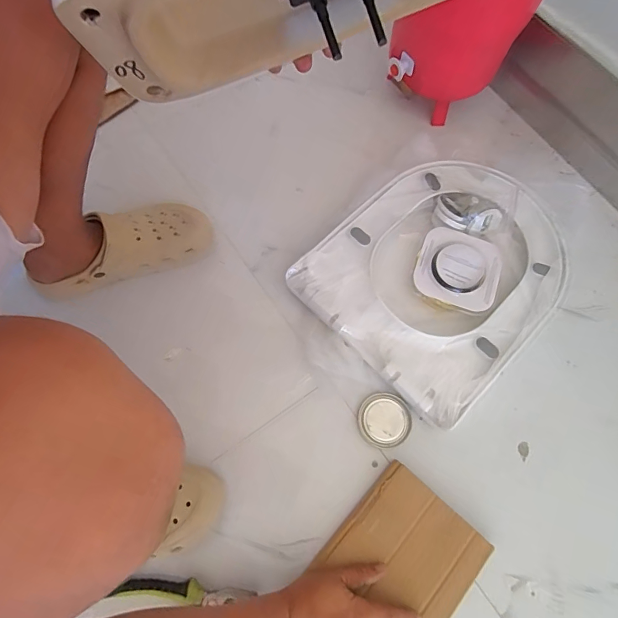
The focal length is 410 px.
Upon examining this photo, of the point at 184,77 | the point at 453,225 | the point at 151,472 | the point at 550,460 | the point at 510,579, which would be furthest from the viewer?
the point at 453,225

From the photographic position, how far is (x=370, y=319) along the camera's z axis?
0.62 m

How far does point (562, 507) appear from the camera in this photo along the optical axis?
22.48 inches

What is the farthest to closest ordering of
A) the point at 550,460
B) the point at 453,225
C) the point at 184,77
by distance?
the point at 453,225 → the point at 550,460 → the point at 184,77

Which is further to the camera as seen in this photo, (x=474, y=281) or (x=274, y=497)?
(x=474, y=281)

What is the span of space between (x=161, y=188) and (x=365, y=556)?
657 mm

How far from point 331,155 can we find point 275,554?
2.179ft

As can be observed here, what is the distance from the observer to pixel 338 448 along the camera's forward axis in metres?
0.60

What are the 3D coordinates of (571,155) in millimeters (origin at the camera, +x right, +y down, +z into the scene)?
(494, -289, 775)

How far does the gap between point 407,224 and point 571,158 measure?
0.37m

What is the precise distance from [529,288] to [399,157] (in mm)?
325

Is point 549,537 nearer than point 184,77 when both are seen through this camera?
No

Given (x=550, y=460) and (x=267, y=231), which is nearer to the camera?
(x=550, y=460)

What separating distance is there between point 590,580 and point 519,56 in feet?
2.87

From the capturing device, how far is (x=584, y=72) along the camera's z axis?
723 millimetres

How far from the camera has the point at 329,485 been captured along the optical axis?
1.901 feet

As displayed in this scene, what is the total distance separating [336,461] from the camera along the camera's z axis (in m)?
0.59

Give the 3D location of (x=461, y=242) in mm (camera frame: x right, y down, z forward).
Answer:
(248, -108, 670)

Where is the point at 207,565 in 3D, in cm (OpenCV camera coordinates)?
(-13.0, 32.6, 52.5)

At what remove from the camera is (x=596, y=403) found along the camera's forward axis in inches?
24.42

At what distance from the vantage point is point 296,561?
1.750 ft

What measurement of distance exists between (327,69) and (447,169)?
13.29 inches

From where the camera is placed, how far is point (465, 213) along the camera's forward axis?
0.67m
